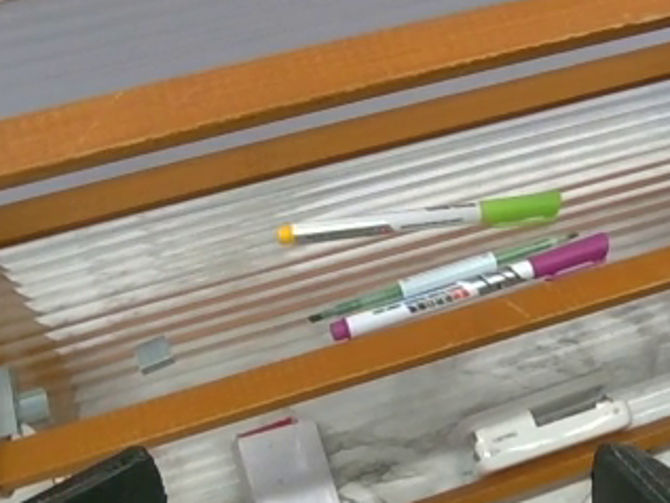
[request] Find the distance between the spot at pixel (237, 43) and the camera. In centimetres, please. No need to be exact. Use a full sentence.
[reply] Measured from the camera, the spot at pixel (237, 43) is 32cm away.
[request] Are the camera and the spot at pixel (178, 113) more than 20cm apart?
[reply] yes
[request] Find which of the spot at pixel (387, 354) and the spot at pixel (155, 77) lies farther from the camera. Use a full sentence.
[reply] Comparing the spot at pixel (387, 354) with the spot at pixel (155, 77), the object at greater depth is the spot at pixel (387, 354).
